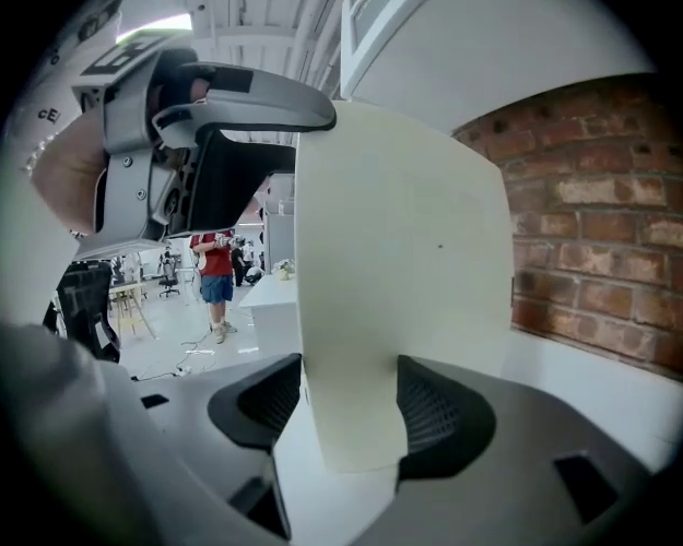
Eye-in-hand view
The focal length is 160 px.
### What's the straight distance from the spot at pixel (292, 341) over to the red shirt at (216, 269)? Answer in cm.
~161.4 cm

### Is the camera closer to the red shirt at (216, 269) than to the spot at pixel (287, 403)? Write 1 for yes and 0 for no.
0

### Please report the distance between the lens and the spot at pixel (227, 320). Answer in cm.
Depth: 229.1 cm.

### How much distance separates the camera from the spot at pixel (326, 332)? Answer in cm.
9.0 cm, roughly.

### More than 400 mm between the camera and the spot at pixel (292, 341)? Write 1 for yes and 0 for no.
1

